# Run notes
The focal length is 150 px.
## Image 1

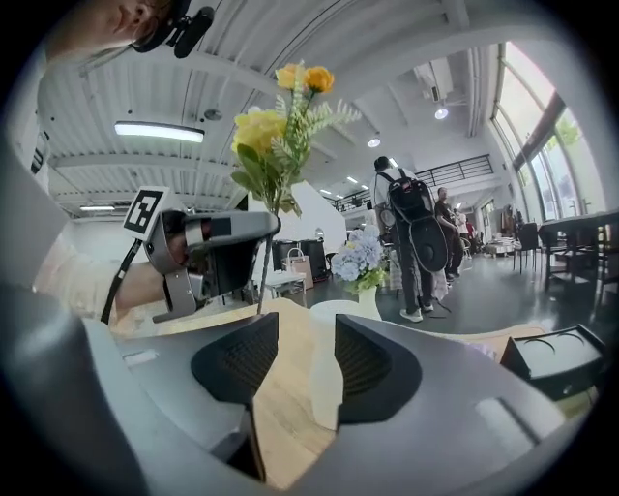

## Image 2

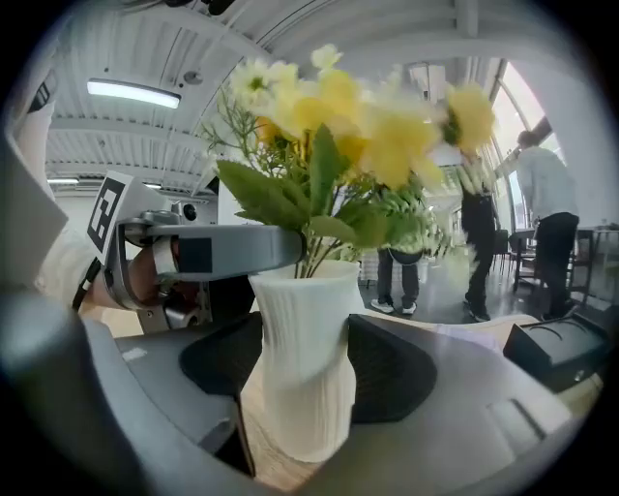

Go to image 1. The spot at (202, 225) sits 0.4ft from the camera.
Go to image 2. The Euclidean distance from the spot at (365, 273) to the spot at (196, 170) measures 14.4ft.
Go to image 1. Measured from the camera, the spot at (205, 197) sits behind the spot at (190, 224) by 11.2ft.
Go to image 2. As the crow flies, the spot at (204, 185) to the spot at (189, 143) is 5.9ft.
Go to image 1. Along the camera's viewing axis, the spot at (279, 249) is 9.1ft out.
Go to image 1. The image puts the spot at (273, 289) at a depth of 5.2ft.
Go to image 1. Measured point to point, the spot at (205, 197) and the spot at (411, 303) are 16.2ft apart.
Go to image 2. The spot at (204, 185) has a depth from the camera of 11.3ft.
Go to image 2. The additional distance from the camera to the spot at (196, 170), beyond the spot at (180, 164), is 1.3ft.
